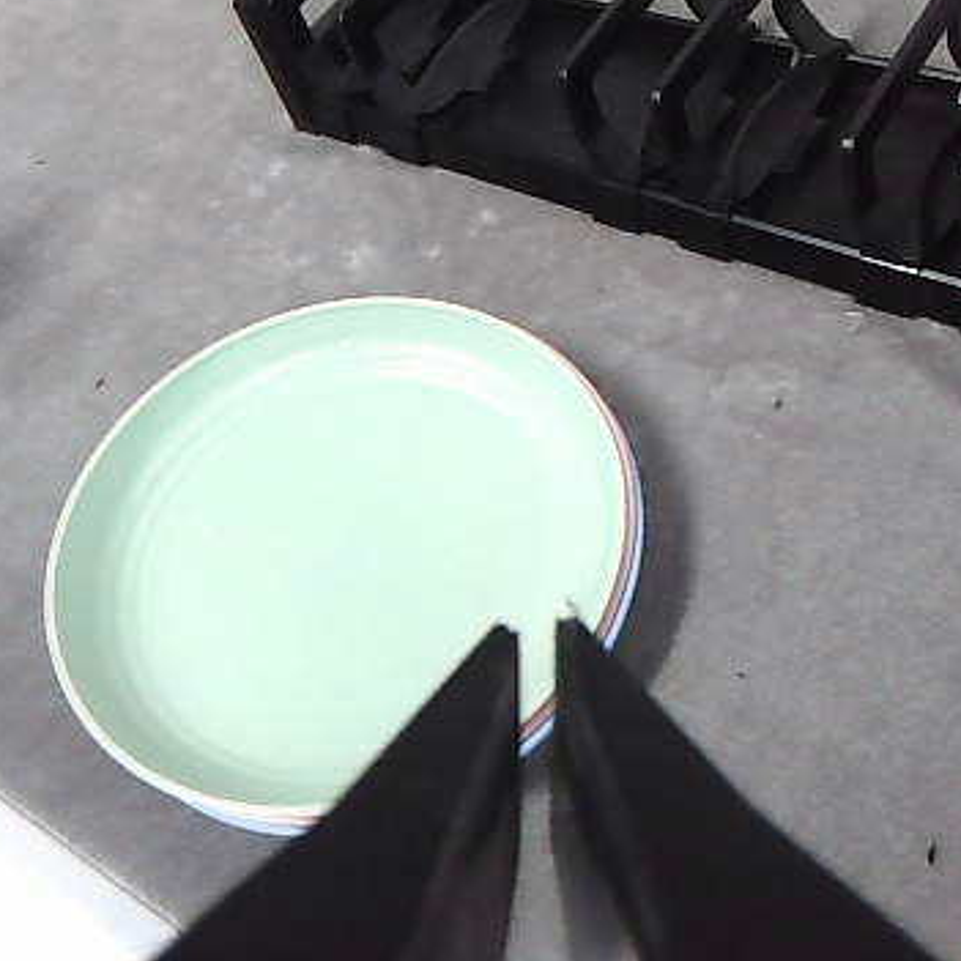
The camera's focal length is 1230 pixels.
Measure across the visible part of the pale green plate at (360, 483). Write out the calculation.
Physical size: about 20.9 cm
Opposite edges: (52, 660), (625, 447)
Size in pixels = sqrt((625 - 52)^2 + (660 - 447)^2) = 611 px
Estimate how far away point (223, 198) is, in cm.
61.4
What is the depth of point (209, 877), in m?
0.402
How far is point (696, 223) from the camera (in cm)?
50.4
